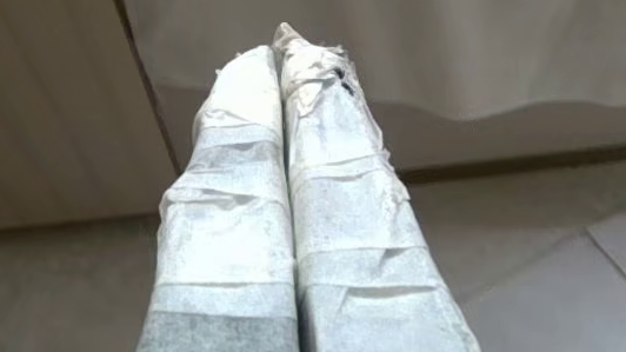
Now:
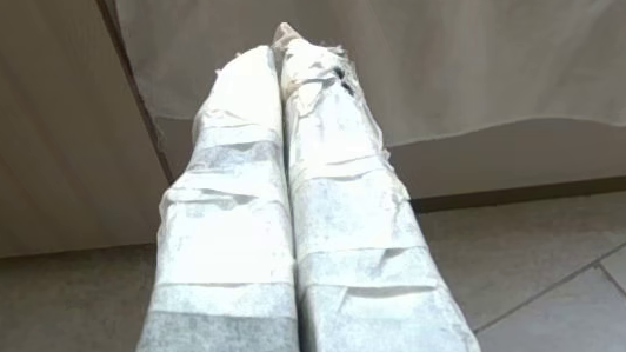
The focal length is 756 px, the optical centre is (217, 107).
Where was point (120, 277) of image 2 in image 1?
[121, 247]
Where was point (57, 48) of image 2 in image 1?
[61, 12]
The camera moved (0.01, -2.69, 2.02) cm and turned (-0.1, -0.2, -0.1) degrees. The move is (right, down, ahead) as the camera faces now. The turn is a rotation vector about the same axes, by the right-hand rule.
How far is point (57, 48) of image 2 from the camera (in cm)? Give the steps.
Same point in image 1: (61, 12)
Lens distortion: small
With the camera's turn undone = (61, 12) rotated by (0.1, 0.2, 0.1) degrees = (64, 10)
Disparity in y = 10 - 48 = -38 px
Pixels from centre = 10 - 107 = -97 px
Depth = (focal length * move down - pixels from centre * move ahead) / disparity = (756 * (-2.69) - (-97) * 2.02) / (-38) = (-2033.64 - (-195.94)) / (-38) = -1837.7 / (-38) = 48.4 cm
